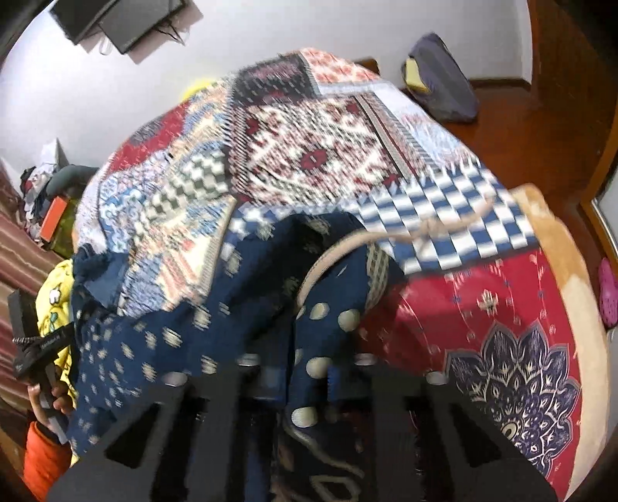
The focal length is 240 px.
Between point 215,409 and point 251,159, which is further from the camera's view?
point 251,159

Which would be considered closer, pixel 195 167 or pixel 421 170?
pixel 421 170

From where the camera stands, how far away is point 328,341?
0.090m

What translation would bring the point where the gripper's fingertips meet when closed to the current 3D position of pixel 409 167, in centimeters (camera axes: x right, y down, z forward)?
(9.8, -11.8, 6.3)

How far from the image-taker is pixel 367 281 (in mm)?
104

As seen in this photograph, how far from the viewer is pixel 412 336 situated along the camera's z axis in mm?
113

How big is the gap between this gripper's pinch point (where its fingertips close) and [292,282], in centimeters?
2.5

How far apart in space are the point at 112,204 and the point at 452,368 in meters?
0.603

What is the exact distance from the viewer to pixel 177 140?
1.330ft

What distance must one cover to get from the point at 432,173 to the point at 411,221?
0.057 metres

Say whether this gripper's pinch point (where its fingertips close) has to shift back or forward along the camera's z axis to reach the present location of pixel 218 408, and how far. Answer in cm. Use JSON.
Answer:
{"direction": "back", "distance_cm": 7.7}

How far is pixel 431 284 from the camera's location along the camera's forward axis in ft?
0.402

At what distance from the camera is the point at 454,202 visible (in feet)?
0.478

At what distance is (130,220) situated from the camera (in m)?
0.415

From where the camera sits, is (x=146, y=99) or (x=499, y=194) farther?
(x=146, y=99)

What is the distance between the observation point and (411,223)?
15.6cm

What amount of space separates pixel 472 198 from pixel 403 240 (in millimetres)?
69

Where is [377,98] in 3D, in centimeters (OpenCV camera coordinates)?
(11.3, -23.5, 28.6)

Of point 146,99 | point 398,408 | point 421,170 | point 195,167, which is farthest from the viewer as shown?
point 146,99

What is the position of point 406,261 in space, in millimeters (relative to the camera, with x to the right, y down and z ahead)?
(65, 4, 137)

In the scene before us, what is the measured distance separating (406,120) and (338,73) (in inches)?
8.84

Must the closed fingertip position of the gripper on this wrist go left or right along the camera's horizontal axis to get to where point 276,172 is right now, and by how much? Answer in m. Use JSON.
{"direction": "left", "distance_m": 0.031}

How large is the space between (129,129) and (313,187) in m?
1.453

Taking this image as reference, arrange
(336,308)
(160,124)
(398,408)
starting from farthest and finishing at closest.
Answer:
(160,124) > (336,308) > (398,408)

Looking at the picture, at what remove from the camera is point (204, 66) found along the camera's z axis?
0.832 meters

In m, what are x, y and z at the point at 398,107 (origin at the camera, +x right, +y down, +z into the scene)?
(0.131, -0.199, 0.257)

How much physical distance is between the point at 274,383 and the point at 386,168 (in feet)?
0.679
